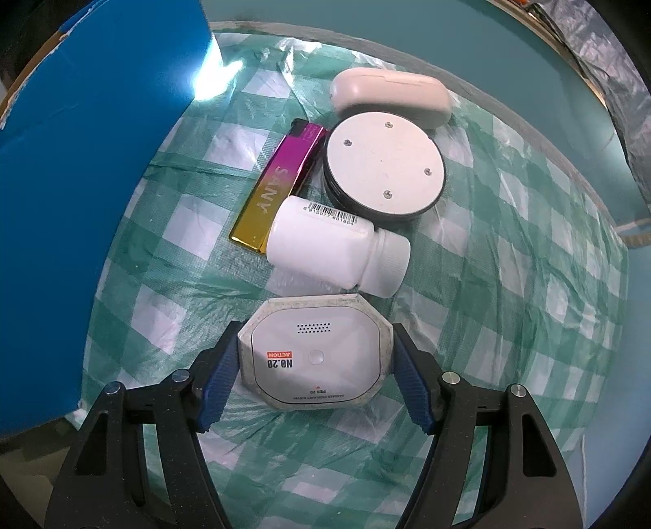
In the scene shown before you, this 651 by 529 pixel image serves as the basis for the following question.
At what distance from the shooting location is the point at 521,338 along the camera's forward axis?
0.388 ft

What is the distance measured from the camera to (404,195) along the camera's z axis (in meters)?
0.102

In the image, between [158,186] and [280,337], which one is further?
[158,186]

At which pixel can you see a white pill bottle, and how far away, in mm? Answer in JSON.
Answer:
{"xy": [330, 248], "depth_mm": 98}

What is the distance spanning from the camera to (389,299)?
0.123 m

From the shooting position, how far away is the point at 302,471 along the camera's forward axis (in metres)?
0.109

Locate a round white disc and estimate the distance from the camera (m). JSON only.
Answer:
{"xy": [385, 167], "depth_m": 0.103}

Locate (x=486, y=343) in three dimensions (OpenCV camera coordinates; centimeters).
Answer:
(10.3, 4.8, 11.9)

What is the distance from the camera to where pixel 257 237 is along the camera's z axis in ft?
0.383

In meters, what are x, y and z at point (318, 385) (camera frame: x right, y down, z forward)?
(0.001, 0.050, 0.096)

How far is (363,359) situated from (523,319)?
11.9cm

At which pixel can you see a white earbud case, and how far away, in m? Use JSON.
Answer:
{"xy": [391, 96], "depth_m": 0.106}

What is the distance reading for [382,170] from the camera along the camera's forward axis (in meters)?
0.103

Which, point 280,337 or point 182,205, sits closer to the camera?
point 280,337

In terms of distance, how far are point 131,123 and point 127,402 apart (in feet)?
0.466

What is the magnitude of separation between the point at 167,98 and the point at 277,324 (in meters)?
0.156

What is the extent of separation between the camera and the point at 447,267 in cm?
12.5

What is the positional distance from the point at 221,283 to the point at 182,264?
0.026 meters

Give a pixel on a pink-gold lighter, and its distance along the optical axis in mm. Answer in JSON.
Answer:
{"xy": [281, 183], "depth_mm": 120}

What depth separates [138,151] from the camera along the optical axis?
11.8 cm
